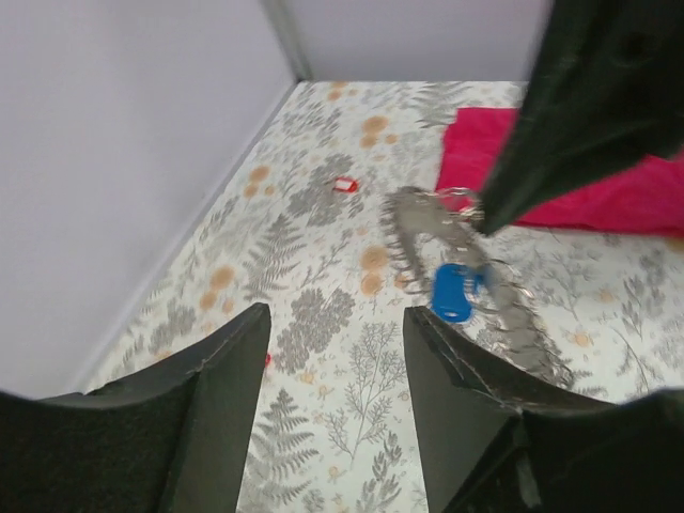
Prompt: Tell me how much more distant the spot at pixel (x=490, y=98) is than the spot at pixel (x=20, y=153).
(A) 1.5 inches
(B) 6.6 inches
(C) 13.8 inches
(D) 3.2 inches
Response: B

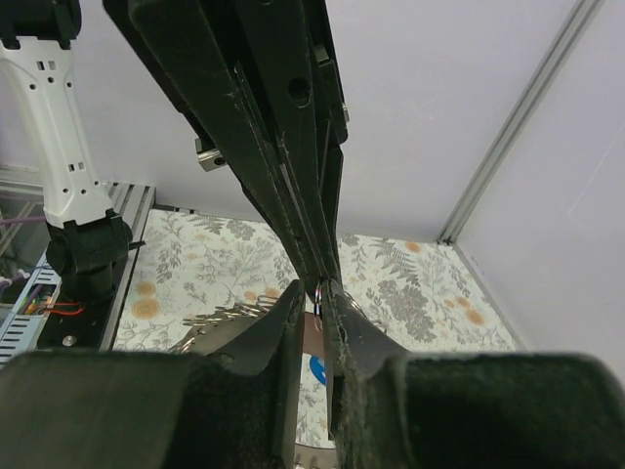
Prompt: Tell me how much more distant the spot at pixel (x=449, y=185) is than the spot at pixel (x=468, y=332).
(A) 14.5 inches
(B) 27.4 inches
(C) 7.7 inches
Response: C

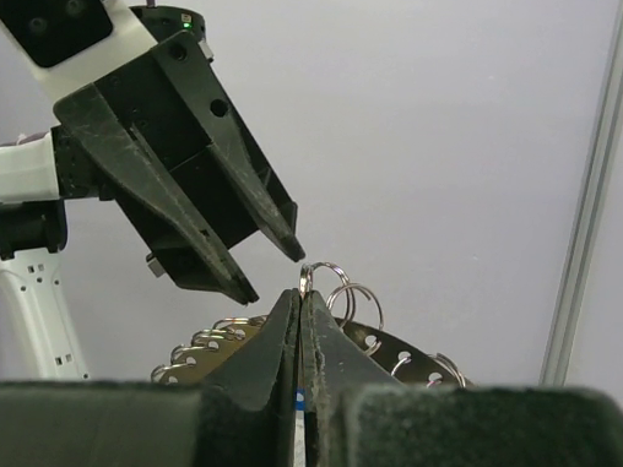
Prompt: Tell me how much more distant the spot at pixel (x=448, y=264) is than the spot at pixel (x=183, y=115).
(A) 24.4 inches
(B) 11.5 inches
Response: A

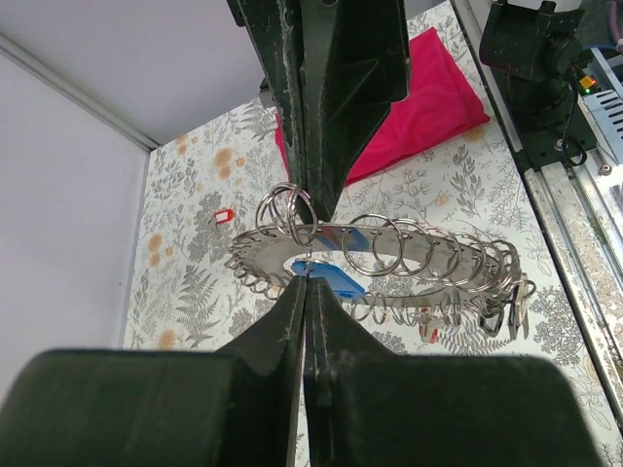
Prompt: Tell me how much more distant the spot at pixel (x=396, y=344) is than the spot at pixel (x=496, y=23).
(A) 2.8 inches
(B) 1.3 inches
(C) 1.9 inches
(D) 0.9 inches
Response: A

